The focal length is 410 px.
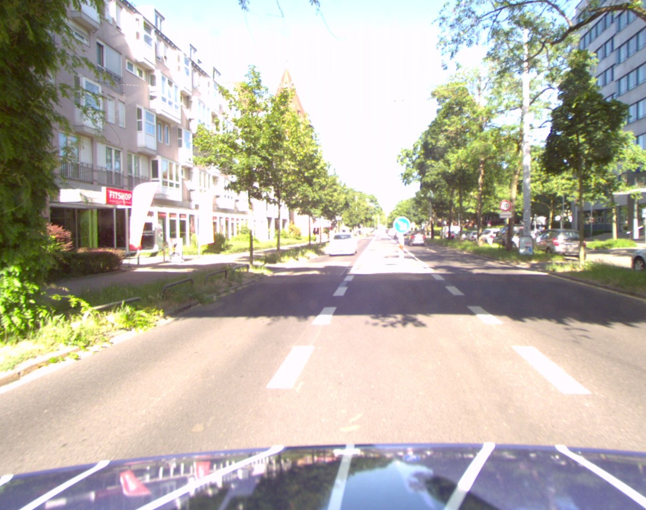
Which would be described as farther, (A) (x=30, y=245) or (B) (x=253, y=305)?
(B) (x=253, y=305)

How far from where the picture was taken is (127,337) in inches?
275

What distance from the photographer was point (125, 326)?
286 inches

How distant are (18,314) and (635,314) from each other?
10514mm

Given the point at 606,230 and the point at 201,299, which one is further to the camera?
the point at 606,230

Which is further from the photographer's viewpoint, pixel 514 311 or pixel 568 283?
pixel 568 283

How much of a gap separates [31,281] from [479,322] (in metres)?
7.00

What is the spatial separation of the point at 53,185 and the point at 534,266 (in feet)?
55.9

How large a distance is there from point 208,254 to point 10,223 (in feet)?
60.5

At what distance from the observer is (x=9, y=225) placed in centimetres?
562

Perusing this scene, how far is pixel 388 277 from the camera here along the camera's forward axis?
46.4 feet

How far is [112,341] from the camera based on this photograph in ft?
22.2

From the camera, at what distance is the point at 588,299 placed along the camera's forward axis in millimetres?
9568

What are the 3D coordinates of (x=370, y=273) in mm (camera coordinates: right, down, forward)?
(1749, 644, 14759)

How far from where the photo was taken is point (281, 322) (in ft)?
26.0

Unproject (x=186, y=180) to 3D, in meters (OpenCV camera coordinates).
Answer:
(-10.48, -5.81, 32.52)

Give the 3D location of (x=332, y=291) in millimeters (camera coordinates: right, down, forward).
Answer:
(310, 1004, 11416)

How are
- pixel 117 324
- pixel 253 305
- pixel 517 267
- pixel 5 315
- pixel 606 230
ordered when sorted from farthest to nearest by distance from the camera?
pixel 606 230
pixel 517 267
pixel 253 305
pixel 117 324
pixel 5 315

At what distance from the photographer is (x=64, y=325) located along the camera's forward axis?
679cm

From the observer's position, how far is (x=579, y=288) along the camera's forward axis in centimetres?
1129

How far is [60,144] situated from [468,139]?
31.1m

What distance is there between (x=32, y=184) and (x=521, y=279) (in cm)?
1312

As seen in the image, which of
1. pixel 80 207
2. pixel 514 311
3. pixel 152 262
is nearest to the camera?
pixel 80 207
